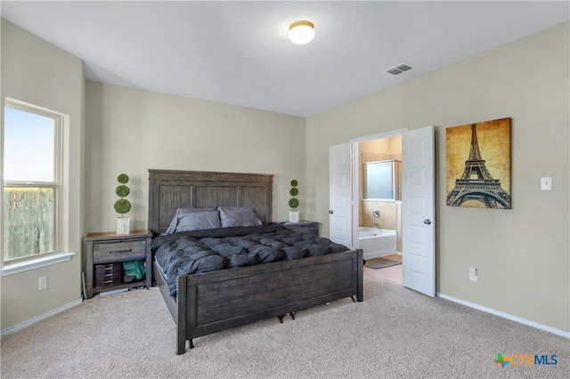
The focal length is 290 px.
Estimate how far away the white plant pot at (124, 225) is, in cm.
361.7
